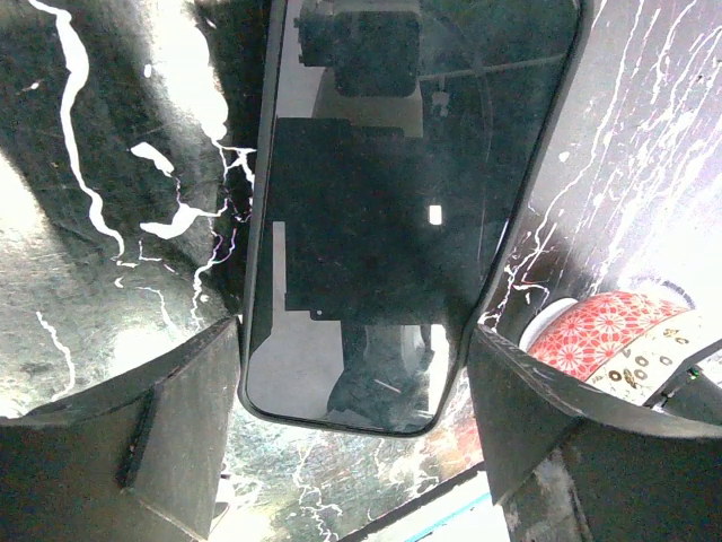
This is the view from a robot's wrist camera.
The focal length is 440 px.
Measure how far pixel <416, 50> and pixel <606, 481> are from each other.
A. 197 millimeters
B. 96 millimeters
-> B. 96 millimeters
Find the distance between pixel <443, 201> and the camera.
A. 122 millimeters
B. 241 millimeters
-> A. 122 millimeters
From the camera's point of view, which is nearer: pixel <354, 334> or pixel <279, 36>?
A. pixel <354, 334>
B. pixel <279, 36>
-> B. pixel <279, 36>
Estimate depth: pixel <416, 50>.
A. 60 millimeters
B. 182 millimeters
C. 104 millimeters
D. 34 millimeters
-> C. 104 millimeters
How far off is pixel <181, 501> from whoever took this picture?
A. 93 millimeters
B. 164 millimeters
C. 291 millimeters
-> A. 93 millimeters
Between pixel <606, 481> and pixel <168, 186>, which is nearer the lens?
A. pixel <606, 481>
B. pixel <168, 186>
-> A. pixel <606, 481>
